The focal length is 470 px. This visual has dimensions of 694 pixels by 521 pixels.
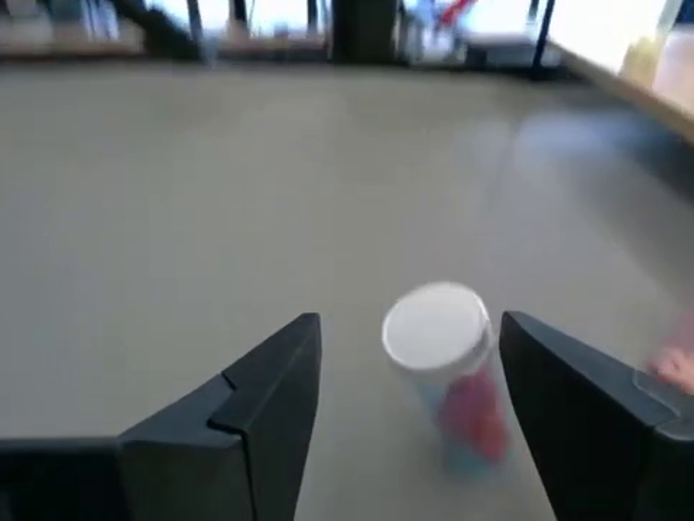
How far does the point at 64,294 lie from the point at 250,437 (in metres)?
0.189

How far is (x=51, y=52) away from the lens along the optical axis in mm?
428

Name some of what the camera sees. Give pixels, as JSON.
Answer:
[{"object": "small white-capped bottle", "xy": [448, 368]}]

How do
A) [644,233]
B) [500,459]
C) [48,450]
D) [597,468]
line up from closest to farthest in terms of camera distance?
[48,450] → [597,468] → [500,459] → [644,233]

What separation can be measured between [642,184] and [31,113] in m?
0.432

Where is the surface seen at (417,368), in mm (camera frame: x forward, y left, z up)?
(110, -17, -25)

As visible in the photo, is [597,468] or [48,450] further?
[597,468]

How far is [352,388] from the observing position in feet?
0.561

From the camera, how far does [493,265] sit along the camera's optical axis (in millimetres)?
225

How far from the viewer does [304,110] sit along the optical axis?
36.7 centimetres

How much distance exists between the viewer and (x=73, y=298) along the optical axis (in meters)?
0.208

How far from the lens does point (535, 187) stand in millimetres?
283

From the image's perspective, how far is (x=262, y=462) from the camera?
0.202 feet

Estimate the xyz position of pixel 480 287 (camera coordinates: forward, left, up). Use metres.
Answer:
(0.213, -0.062, -0.012)

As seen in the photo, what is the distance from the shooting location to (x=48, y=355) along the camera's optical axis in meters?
0.184

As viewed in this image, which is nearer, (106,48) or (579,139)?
(579,139)

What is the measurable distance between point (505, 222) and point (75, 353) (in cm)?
21.1

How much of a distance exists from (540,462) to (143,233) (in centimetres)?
21.5
